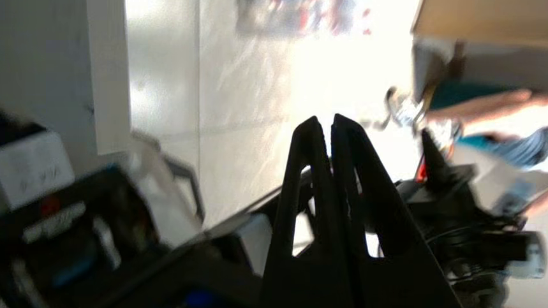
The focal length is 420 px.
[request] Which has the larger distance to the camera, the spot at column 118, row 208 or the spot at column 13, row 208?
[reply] the spot at column 118, row 208
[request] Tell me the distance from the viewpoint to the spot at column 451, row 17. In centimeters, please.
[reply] about 183.8 centimetres
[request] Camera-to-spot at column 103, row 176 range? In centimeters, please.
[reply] about 76.5 centimetres
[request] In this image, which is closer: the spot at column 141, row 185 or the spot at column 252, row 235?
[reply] the spot at column 252, row 235
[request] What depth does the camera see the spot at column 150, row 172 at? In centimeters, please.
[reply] about 82.9 centimetres
